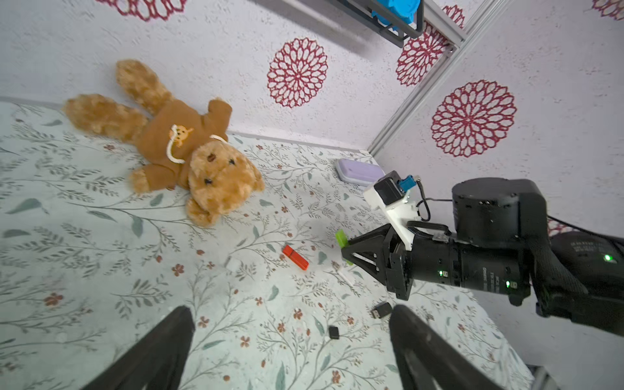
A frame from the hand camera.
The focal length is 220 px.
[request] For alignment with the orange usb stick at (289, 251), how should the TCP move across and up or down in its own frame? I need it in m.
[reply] It's 0.014 m to the left and 0.192 m down in the gripper's frame.
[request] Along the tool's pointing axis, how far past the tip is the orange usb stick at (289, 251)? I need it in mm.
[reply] 263 mm or so.
